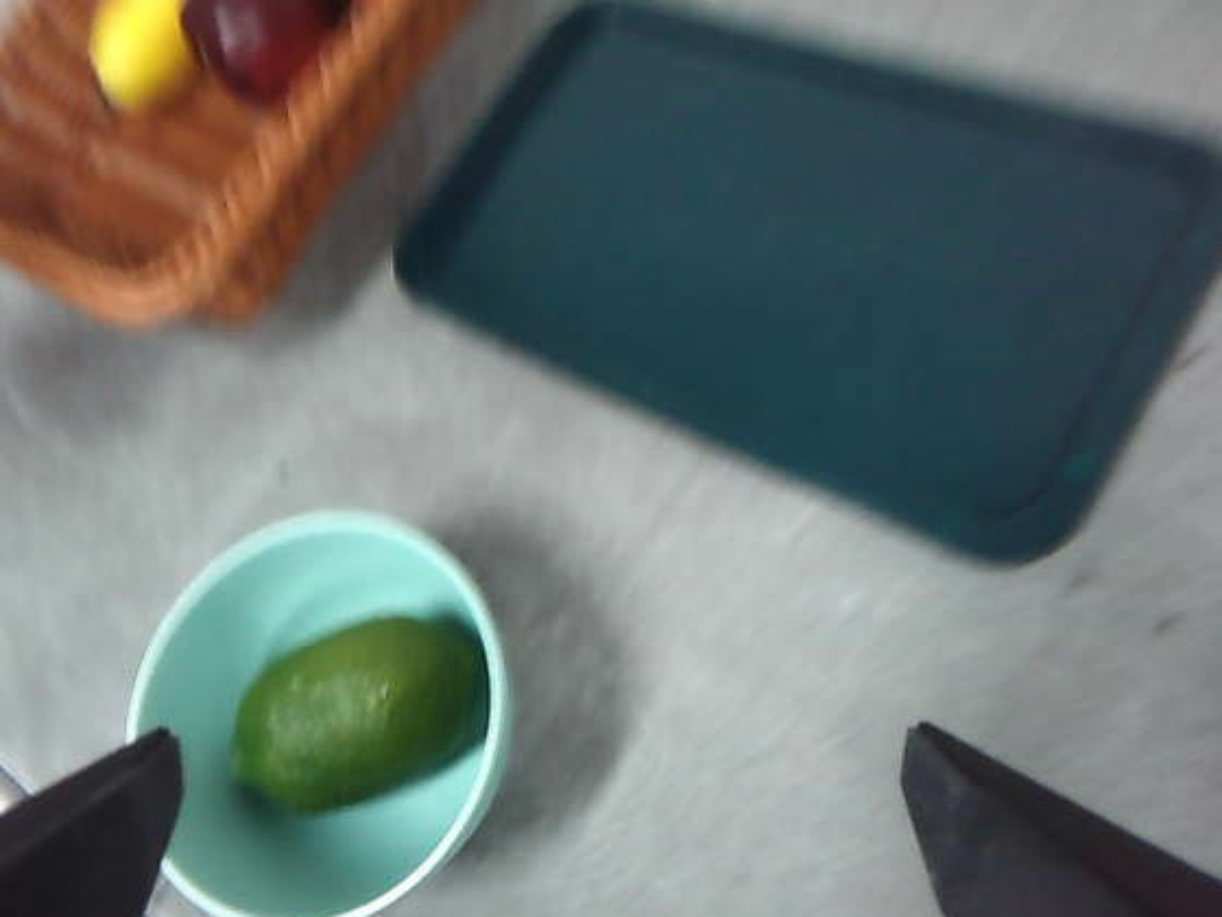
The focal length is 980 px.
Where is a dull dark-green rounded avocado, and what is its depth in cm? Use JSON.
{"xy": [361, 708], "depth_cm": 28.7}
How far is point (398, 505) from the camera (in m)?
0.365
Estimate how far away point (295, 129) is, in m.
0.360
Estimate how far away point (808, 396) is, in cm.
32.9
